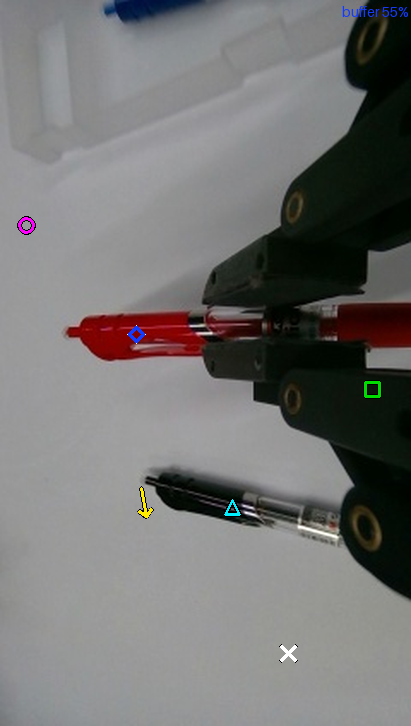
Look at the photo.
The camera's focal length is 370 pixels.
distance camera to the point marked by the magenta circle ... 8.4 in
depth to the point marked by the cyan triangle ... 6.3 in
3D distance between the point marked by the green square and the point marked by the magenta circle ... 8.7 in
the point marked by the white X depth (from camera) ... 6.4 in
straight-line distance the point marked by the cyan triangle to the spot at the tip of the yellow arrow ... 2.2 in
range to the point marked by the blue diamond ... 4.1 in
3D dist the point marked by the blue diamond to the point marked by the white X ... 6.2 in
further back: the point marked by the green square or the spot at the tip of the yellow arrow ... the spot at the tip of the yellow arrow
